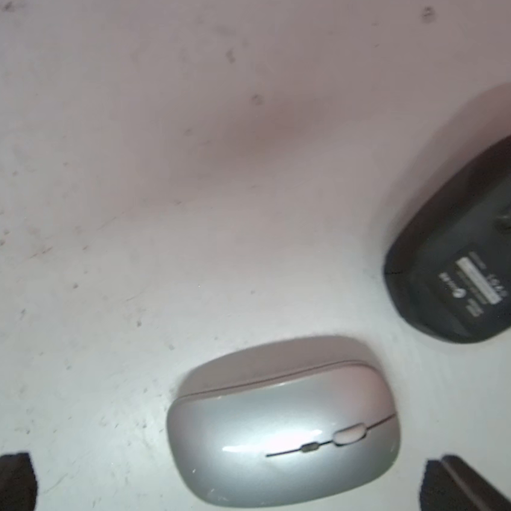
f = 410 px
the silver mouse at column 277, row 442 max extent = 10.8 cm
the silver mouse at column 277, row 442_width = 6.1 cm
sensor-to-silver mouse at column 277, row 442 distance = 18.7 cm
